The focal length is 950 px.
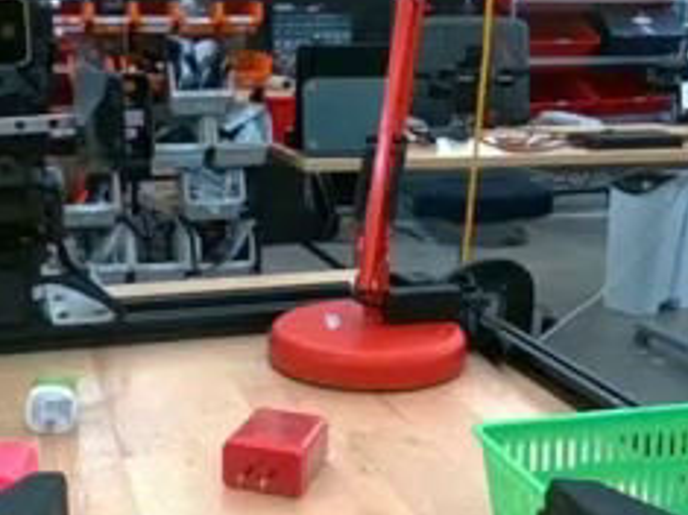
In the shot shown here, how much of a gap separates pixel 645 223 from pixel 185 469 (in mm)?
3346

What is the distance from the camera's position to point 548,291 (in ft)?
12.449

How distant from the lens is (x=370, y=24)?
5.199m

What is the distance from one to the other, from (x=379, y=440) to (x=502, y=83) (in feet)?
8.683

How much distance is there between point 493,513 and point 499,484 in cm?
2.6

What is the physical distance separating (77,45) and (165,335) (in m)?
1.653

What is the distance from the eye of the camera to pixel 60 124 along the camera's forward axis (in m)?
0.558

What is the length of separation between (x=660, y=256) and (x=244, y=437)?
3368 millimetres

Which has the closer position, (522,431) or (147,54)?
(522,431)

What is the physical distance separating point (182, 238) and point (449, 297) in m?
1.691

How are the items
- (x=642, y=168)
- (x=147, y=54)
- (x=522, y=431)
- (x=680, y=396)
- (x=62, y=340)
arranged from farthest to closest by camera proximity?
(x=680, y=396)
(x=642, y=168)
(x=147, y=54)
(x=62, y=340)
(x=522, y=431)

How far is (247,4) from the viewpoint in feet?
7.678

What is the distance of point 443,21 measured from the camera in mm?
3027

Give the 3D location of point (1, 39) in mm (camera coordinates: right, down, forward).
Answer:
(-206, -131, 557)

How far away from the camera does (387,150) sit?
70.9 cm

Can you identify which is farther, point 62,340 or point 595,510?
point 62,340

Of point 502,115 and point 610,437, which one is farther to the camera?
point 502,115

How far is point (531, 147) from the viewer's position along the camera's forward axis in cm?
263.7

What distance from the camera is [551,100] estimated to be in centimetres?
497.6

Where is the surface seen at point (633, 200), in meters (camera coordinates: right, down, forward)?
(1.034, -0.196, 3.663)

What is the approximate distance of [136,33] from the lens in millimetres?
2226

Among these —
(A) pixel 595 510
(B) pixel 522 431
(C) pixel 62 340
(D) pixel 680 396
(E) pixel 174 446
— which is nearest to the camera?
(A) pixel 595 510

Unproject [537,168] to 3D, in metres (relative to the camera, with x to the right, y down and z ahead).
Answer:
(0.469, -0.216, 2.492)
